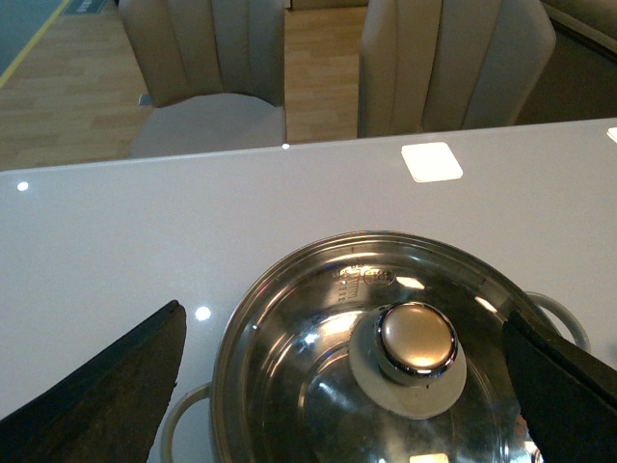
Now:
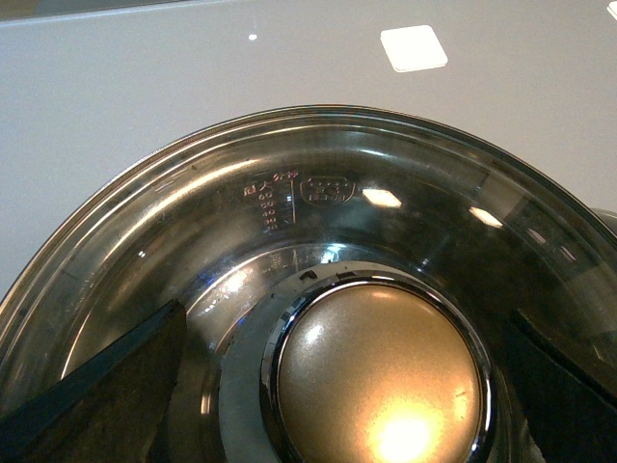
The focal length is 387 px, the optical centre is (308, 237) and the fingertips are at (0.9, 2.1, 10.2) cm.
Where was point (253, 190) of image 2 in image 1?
[337, 275]
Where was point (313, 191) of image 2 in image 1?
[371, 277]
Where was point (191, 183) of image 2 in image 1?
[309, 269]
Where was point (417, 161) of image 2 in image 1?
[431, 262]
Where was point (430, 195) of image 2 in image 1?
[438, 279]
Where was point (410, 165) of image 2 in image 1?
[427, 264]
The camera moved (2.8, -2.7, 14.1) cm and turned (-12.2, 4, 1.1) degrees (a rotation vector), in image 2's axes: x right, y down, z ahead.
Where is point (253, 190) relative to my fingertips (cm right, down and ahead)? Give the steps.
Same point in image 1: (337, 275)
Lens distortion: small
Without the rotation = (337, 275) rotated by (12.2, -4, -1.1) degrees = (310, 192)
Parallax in x = 310 - 253 = 57 px
Pixels from centre = 310 - 308 = 2 px
Depth = (focal length * move right - pixels from centre * move ahead) / parallax = (387 * 2.8 - 2 * 14.1) / 57 = (1083.6 - 28.2) / 57 = 1055.4 / 57 = 18.5 cm
Right of the camera = (x - centre x) * depth / focal length = (253 - 308) * 18.5 / 387 = -2.6 cm
Down from the camera = (y - centre y) * depth / focal length = (190 - 237) * 18.5 / 387 = -2.2 cm
Offset = (right, down, depth) - fingertips = (-2.6, -2.2, 18.5) - (0.9, 2.1, 10.2) = (-3.5, -4.3, 8.3) cm
Between the fingers? no
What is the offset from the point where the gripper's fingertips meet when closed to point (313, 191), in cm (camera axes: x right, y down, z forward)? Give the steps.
Same point in image 1: (371, 277)
Lens distortion: small
Without the rotation = (371, 277) rotated by (12.2, -4, -1.1) degrees = (343, 193)
Parallax in x = 343 - 313 = 30 px
Pixels from centre = 343 - 308 = 35 px
Depth = (focal length * move right - pixels from centre * move ahead) / parallax = (387 * 2.8 - 35 * 14.1) / 30 = (1083.6 - 493.5) / 30 = 590.1 / 30 = 19.7 cm
Right of the camera = (x - centre x) * depth / focal length = (313 - 308) * 19.7 / 387 = 0.3 cm
Down from the camera = (y - centre y) * depth / focal length = (191 - 237) * 19.7 / 387 = -2.3 cm
Offset = (right, down, depth) - fingertips = (0.3, -2.3, 19.7) - (0.9, 2.1, 10.2) = (-0.6, -4.4, 9.5) cm
Between the fingers? no
